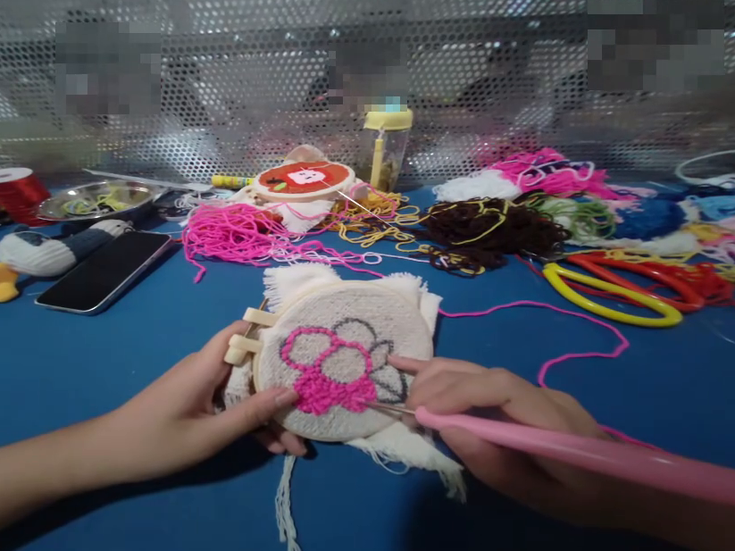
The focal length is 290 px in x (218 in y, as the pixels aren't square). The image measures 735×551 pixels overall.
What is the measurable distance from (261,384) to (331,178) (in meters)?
0.38

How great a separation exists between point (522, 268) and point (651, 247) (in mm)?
166

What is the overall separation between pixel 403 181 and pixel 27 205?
0.61 metres

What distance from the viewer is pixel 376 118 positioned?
40.8cm

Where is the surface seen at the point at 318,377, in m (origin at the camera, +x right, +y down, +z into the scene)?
(-0.029, 0.078, 0.168)

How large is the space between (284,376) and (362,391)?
5.4 cm

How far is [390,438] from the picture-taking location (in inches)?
7.27

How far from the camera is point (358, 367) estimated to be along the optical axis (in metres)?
0.19

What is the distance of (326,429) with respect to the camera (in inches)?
6.70

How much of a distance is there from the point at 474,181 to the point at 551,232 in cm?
20.0

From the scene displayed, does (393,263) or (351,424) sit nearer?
(351,424)

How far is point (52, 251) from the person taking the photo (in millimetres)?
251

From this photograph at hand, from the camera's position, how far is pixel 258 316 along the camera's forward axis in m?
0.15

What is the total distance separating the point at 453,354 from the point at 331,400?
0.12 meters

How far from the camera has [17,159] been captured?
44.8cm

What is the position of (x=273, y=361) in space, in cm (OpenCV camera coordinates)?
(-5.2, 6.3, 15.4)

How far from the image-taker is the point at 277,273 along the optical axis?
0.20m

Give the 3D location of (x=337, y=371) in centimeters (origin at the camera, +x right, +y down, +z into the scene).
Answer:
(-1.9, 7.6, 17.7)

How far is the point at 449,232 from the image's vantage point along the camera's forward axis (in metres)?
0.39

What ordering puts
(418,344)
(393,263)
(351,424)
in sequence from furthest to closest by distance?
(393,263)
(418,344)
(351,424)

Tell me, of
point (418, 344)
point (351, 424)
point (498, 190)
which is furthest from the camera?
point (498, 190)

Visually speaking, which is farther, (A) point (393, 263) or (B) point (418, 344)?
(A) point (393, 263)
